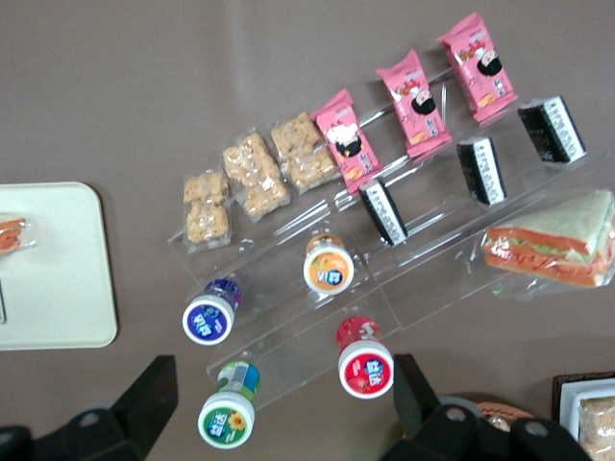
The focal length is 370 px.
The spot at (443, 431) is how far from the camera, in centimetres? Roughly is fine. Digits only. Answer: 9
What's the as-the-crow-flies distance from the spot at (268, 183) to the spot at (373, 214), in centimetres? Roughly is fine. Digits only. Answer: 16
What's the camera depth reading for the spot at (268, 183), in centimetres? Roughly is fine. Digits only. Answer: 50
Estimate the distance that separates the spot at (140, 290) and the spot at (68, 252). (Unit: centimetres) Roughly is fine. Digits only. Answer: 13
